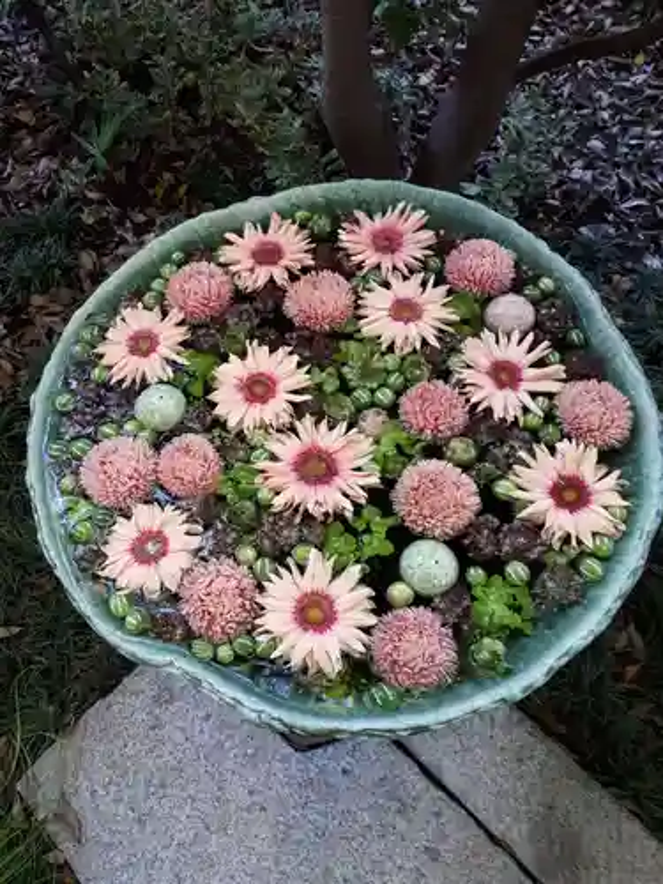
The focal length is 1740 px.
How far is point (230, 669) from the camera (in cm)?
135.8
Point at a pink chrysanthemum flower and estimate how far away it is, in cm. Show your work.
Position in the image: (317, 616)
Edge pixels: (280, 568), (354, 656)
Span in the image = sqrt((354 - 280)^2 + (656 - 568)^2) = 115 px
True span ≈ 8.9 cm
Depth = focal length * true span / span in the image = 1740 * 8.9 / 115 = 134.7 cm
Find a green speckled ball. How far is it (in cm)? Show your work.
Position in the image: (428, 568)
Edge pixels: (402, 554), (457, 580)
Span in the image = sqrt((457 - 402)^2 + (580 - 554)^2) = 61 px
True span ≈ 4.8 cm
Depth = focal length * true span / span in the image = 1740 * 4.8 / 61 = 136.9 cm
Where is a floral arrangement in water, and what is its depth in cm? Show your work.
Position in the image: (340, 453)
Edge pixels: (48, 453), (616, 469)
Span in the image = sqrt((616 - 48)^2 + (469 - 453)^2) = 568 px
True span ≈ 46.2 cm
Depth = focal length * true span / span in the image = 1740 * 46.2 / 568 = 141.5 cm
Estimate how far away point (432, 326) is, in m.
1.46
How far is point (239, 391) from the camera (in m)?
1.43
